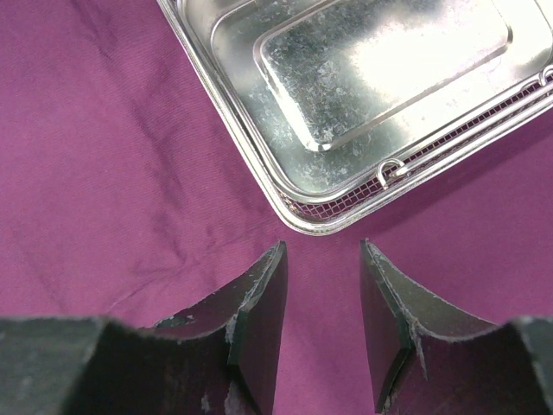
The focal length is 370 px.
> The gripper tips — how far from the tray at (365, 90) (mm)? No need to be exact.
155 millimetres
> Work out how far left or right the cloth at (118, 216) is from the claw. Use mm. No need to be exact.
141 millimetres to the left
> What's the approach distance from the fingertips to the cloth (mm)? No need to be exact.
76 millimetres
